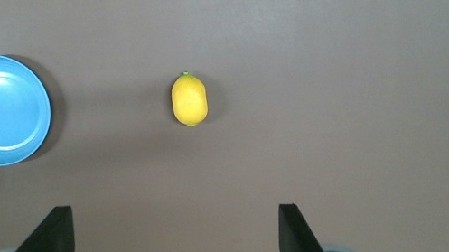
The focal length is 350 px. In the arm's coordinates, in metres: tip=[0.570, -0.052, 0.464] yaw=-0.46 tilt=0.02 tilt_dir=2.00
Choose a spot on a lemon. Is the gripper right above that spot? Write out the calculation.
Lemon: at (190, 99)
Spot straight below the gripper: (195, 93)
Error right in the picture ≈ -0.009 m
Error up in the picture ≈ -0.010 m
Picture right, in the arm's axes = (cos(yaw), sin(yaw)) = (cos(-0.46), sin(-0.46)) = (0.896, -0.444)
Picture up, in the arm's axes = (-sin(yaw), cos(yaw)) = (0.444, 0.896)
Move = error right × picture right + error up × picture up = -0.009 × (0.896, -0.444) + (-0.010) × (0.444, 0.896) = (-0.013, -0.005) m
Target = tip + move = (0.570, -0.052) + (-0.013, -0.005) = (0.557, -0.057) m
Length of the move = √((-0.013)² + (-0.005)²) = 0.014 m
Lined up (within 0.02 m)? 0.014 < 0.02, so yes
